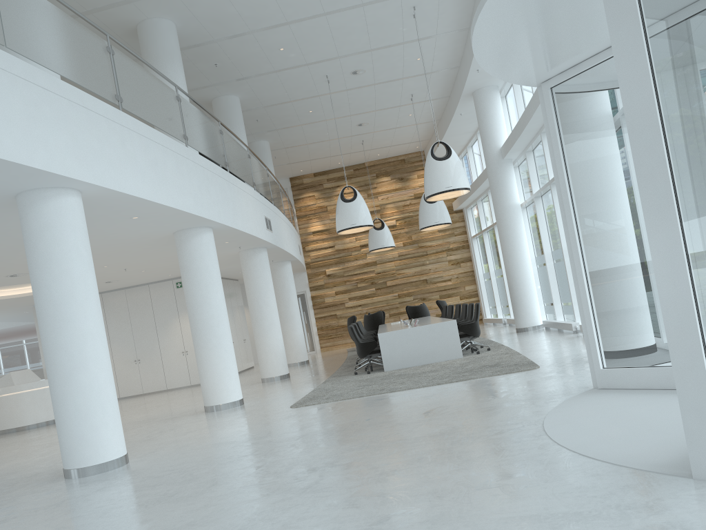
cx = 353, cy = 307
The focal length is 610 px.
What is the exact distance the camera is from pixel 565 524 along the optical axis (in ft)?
9.67

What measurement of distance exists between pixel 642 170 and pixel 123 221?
7.42 meters

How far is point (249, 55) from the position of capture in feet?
40.5

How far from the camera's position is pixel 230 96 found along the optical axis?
1418cm

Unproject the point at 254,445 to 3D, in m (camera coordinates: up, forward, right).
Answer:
(-1.47, 6.50, -1.05)

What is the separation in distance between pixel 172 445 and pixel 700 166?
642 centimetres

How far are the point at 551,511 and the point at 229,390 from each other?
7.79 metres

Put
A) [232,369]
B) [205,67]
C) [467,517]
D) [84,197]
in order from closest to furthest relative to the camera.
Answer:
[467,517] → [84,197] → [232,369] → [205,67]

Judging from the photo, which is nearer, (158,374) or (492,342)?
(492,342)

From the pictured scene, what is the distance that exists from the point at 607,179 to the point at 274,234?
965 cm

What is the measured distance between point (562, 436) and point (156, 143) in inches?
258

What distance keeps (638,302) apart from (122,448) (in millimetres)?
5542

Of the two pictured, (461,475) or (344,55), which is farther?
(344,55)

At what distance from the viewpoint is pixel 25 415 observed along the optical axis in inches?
516

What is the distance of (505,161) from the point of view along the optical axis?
49.7ft

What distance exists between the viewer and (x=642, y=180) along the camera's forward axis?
10.6 ft

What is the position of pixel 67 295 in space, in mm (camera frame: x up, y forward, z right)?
(132, 6516, -3038)

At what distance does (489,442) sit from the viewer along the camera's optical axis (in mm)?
4793

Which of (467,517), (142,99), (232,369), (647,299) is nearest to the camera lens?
(467,517)

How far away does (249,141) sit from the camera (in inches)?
702

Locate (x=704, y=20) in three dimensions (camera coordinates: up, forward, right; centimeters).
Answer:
(137, 293, 169)

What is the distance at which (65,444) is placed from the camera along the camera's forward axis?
6.51 metres

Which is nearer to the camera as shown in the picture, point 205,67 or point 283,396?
point 283,396
